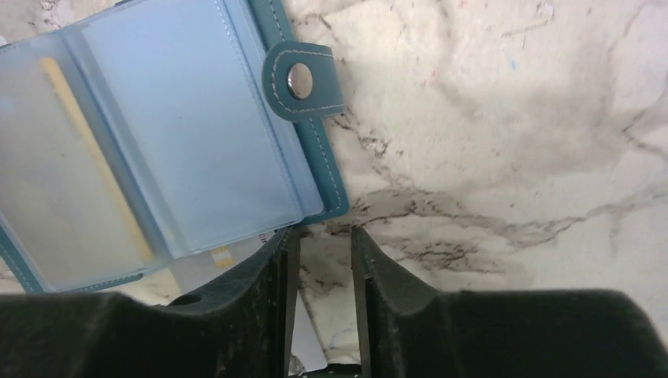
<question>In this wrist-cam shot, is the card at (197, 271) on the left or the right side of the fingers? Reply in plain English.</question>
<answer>Looks like left.</answer>
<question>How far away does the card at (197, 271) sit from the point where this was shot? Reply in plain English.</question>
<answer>Approximately 15.8 cm.</answer>
